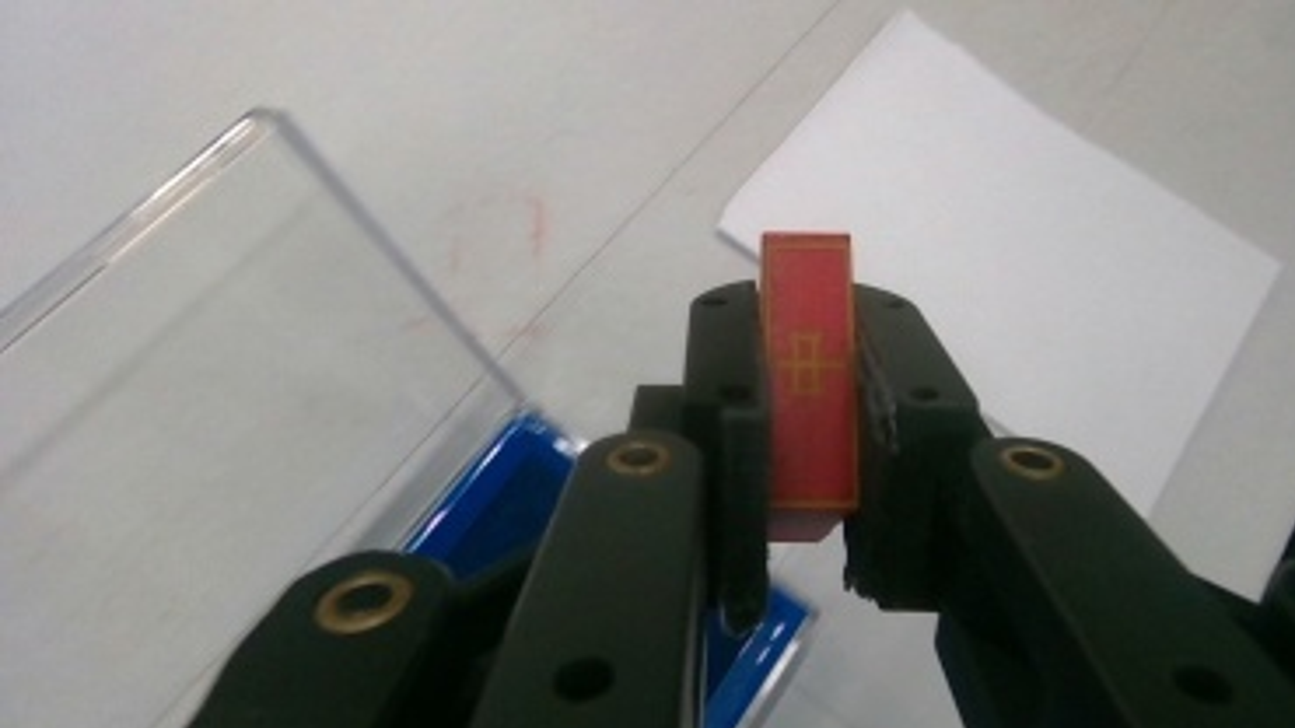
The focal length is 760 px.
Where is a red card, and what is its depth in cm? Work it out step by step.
Location: (806, 257)
Edge pixels: (804, 234), (816, 510)
Span in pixels = sqrt((816 - 804)^2 + (510 - 234)^2) = 276 px
True span: about 3.7 cm
Depth = focal length * true span / span in pixels = 760 * 3.7 / 276 = 10.2 cm
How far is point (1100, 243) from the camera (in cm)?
23.0
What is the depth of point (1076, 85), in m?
0.250
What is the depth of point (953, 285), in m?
0.220
